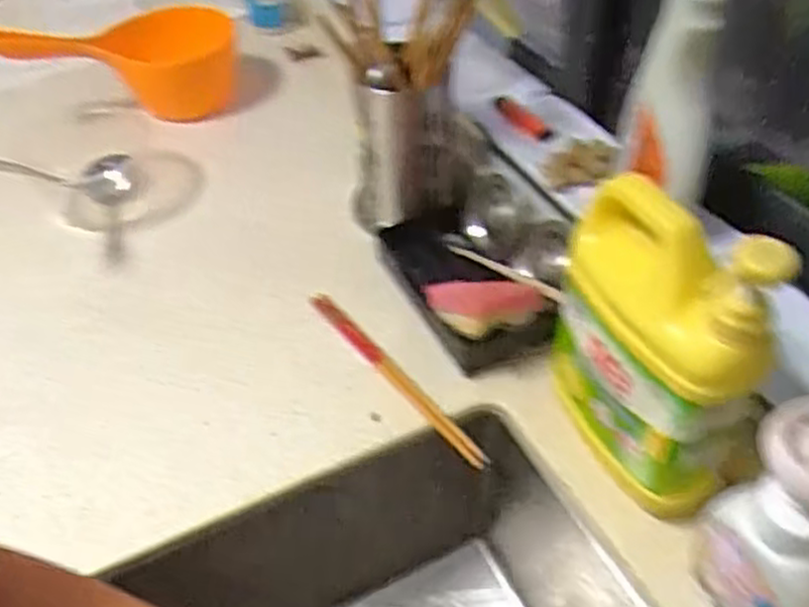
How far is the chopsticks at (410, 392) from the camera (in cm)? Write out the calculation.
Edge pixels: (315, 295), (485, 467)
Actual size ≈ 21.2 cm
Size in the image = √((485 − 315)² + (467 − 295)²) = 242 px
Focal length ≈ 760 px
Distance from the camera = focal length × actual size ÷ size in the image = 760 × 21.2 ÷ 242 = 66.6 cm
